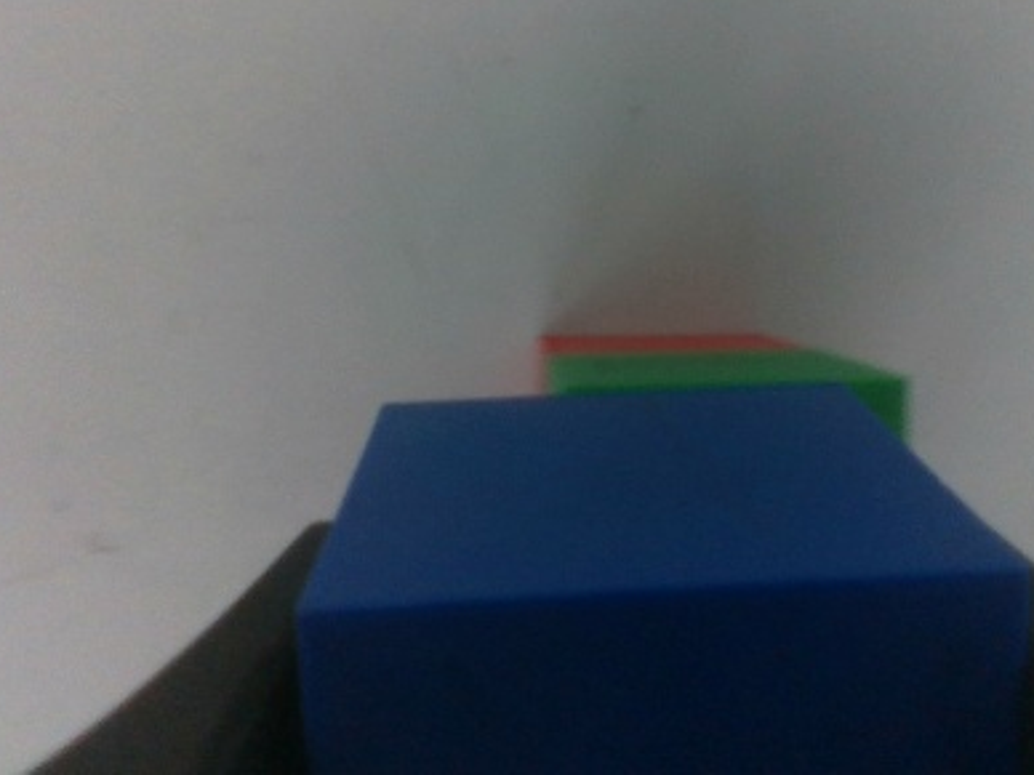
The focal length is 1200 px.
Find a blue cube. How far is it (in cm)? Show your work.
Position in the image: (646, 584)
Edges: (310, 579), (1027, 579)
Apparent span = 1027 - 310 = 717 px
Actual span ≈ 5.8 cm
Depth = focal length · actual span / apparent span = 1200 · 5.8 / 717 = 9.7 cm
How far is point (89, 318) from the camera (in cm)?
26.0
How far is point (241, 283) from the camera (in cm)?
26.1
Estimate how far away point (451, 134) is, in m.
0.261
